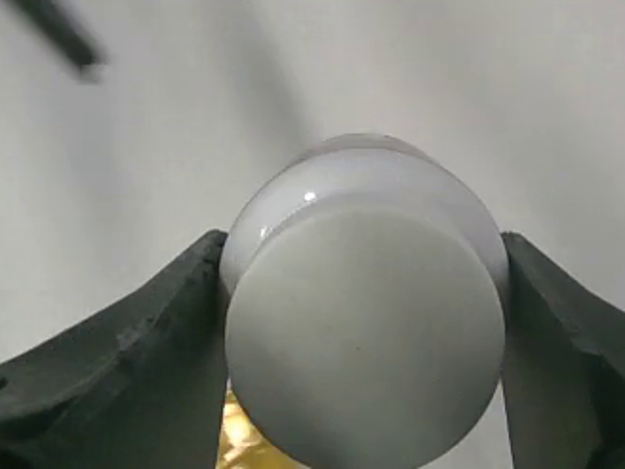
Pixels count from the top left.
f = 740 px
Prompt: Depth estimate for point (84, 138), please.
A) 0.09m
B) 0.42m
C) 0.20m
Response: B

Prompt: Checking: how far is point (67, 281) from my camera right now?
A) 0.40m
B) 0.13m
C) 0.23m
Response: A

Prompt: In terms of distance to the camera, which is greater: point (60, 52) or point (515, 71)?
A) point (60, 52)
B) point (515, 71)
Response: B

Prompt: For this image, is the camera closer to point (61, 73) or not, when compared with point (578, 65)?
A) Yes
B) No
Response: B

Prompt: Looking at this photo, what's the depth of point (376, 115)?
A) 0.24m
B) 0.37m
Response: B

